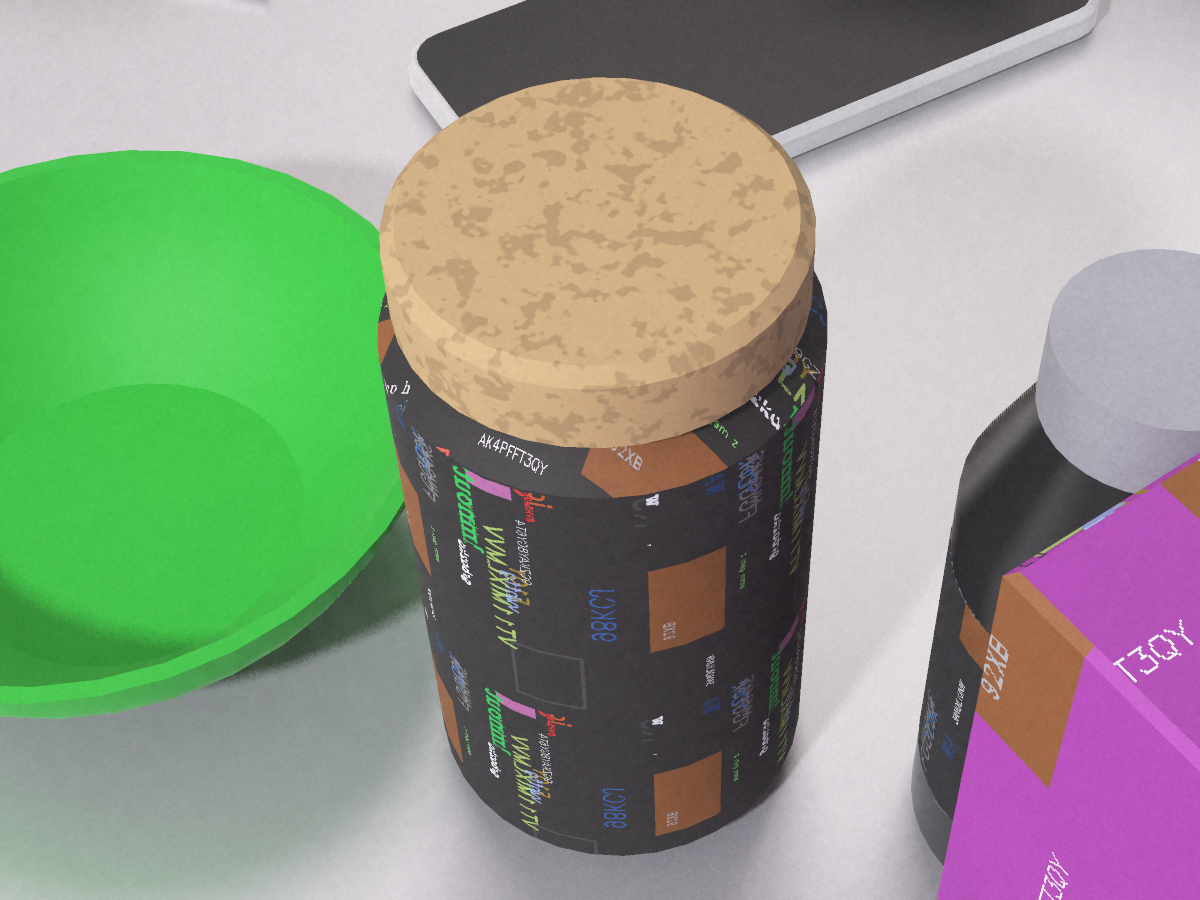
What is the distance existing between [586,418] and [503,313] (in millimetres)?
16

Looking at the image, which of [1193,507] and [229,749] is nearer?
[1193,507]

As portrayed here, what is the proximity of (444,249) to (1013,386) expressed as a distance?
0.171 m

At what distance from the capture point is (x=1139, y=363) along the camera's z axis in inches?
9.80

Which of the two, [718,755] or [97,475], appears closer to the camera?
[718,755]

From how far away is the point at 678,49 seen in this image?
44.8cm

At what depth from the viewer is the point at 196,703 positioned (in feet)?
1.168

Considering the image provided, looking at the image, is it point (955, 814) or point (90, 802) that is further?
point (90, 802)

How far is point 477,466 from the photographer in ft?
0.848

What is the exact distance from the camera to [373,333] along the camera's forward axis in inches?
14.76

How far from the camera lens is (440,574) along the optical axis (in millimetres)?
288

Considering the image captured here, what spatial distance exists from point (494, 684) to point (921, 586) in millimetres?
99

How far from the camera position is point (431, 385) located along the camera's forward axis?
25.7 cm

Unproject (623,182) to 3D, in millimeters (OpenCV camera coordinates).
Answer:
(3, -34, 262)

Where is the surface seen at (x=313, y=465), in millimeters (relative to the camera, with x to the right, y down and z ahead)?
(-53, 3, 380)

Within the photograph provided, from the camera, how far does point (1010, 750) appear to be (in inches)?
6.40

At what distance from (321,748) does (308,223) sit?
0.323ft
